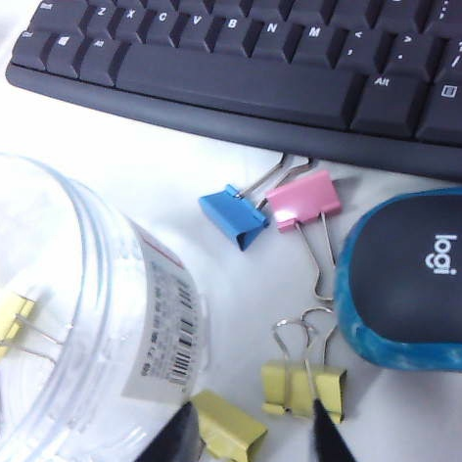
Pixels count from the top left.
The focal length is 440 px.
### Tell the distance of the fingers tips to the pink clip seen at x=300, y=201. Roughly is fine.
approx. 89 millimetres

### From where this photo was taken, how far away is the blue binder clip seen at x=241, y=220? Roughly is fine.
approx. 171 millimetres

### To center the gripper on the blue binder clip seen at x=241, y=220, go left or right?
left

